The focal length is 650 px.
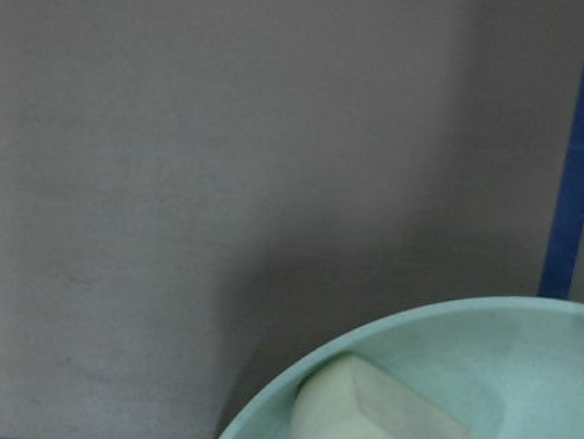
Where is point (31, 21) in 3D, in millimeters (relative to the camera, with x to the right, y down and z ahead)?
(-74, -56, 194)

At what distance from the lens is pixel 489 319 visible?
0.607 feet

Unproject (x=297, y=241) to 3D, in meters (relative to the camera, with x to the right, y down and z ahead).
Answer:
(0.002, 0.007, 0.202)

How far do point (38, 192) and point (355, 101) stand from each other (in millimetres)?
100

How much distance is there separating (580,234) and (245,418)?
0.117 metres

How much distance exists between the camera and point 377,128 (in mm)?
195

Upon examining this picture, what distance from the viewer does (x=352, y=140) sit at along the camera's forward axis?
0.196m

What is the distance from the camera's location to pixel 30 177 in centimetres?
20.1

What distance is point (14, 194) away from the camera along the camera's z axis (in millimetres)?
203

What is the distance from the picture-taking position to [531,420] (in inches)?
8.11

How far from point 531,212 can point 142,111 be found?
0.122 m

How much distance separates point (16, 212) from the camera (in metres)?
0.203

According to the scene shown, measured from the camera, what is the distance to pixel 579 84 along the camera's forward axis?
0.191 metres

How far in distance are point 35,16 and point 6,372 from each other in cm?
11.1

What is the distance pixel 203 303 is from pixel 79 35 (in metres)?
0.087

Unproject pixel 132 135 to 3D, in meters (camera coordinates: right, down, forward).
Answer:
(-0.047, -0.025, 0.198)

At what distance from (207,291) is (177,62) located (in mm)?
69

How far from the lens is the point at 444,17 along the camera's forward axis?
0.189 meters
